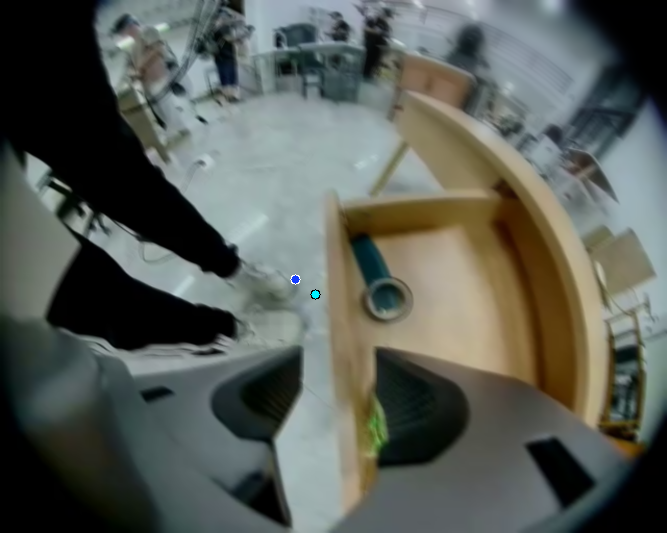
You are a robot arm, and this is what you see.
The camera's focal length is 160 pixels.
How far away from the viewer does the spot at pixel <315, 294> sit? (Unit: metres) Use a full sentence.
From the viewpoint of this photo, the spot at pixel <315, 294> is 0.526 m away.
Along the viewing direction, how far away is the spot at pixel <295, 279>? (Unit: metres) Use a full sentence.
Measured from the camera, the spot at pixel <295, 279> is 0.536 m away.
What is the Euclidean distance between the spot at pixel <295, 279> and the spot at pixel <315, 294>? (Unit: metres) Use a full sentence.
The 3D distance between the spot at pixel <295, 279> and the spot at pixel <315, 294> comes to 0.086 m.
